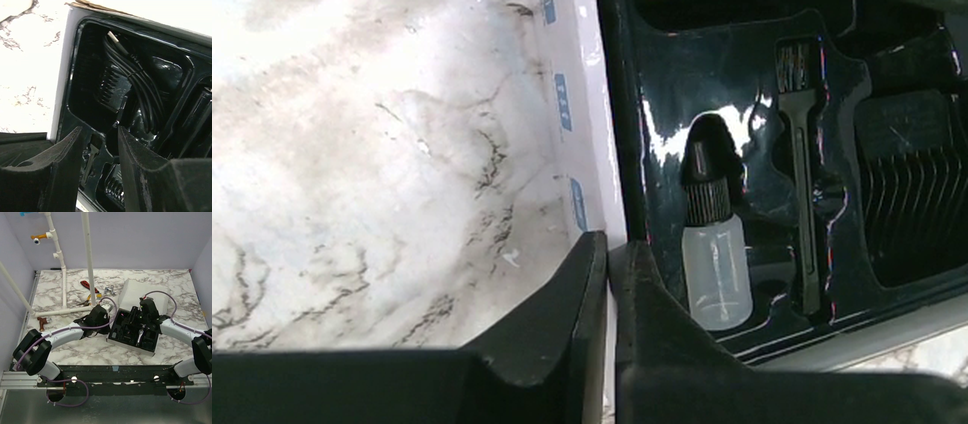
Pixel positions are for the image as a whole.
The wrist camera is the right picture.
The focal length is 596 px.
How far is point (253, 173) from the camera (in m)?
0.169
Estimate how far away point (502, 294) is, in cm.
19.9
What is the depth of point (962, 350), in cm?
27.8
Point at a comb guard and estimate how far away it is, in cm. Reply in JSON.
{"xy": [921, 189], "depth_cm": 18.9}
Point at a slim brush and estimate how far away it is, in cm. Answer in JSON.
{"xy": [800, 174], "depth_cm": 17.0}
